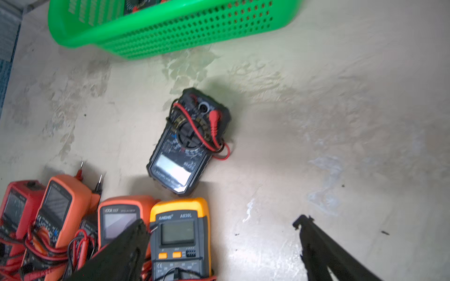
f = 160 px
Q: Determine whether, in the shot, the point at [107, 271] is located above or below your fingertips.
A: below
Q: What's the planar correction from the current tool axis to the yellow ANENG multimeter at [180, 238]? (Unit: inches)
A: left: 2.0 inches and down: 3.7 inches
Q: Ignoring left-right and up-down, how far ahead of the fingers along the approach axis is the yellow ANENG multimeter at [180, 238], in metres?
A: 0.055 metres
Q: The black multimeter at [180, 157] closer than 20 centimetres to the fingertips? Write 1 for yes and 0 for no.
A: 1
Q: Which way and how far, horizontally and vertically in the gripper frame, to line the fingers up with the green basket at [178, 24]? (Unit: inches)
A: left: 2.2 inches and up: 4.7 inches
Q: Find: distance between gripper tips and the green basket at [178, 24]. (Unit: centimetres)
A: 21.4 centimetres
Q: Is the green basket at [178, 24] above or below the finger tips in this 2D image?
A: above
